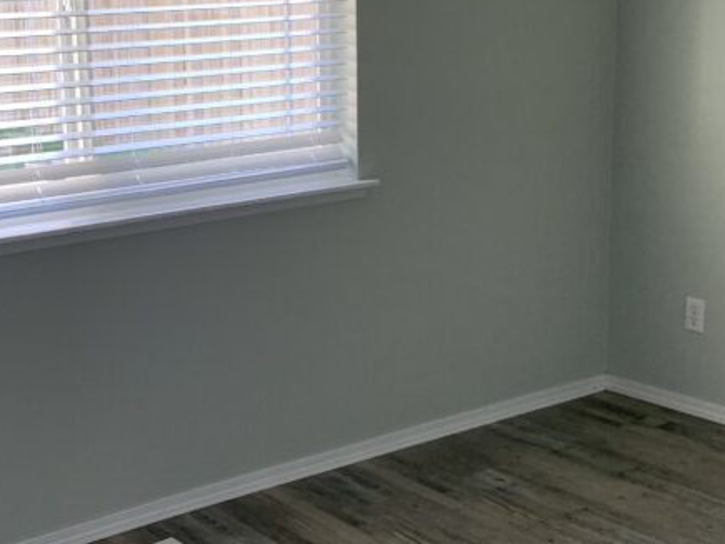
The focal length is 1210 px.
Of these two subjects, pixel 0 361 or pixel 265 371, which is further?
pixel 265 371

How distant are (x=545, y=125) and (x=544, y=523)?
1.36 m

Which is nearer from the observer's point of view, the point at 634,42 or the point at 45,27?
the point at 45,27

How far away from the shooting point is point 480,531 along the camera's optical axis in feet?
11.1

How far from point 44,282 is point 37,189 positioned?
0.24 m

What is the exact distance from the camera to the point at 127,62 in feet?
10.3

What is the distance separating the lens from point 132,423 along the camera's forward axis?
129 inches

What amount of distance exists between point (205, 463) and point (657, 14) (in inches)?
82.9

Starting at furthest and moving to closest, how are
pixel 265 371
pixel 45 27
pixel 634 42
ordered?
pixel 634 42 → pixel 265 371 → pixel 45 27

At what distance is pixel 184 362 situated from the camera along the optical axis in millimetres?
3361

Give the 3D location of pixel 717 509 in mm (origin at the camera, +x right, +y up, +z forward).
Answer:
(961, -651, 3549)

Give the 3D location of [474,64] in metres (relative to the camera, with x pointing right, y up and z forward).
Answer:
(0.34, 0.65, 3.87)

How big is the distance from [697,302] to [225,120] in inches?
70.0

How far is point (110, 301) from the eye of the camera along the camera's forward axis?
3170mm

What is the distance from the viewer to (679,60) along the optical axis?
413 centimetres

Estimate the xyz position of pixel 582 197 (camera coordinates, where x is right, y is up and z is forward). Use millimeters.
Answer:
(742, 258, 4309)

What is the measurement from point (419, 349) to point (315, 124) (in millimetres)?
833

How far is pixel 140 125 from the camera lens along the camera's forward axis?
321cm

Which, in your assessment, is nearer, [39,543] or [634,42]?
[39,543]

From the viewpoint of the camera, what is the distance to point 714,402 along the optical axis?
4.25 metres

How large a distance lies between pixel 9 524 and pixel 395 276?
1423 mm

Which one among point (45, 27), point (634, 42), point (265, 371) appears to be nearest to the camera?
point (45, 27)

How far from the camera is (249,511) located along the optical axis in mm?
3453
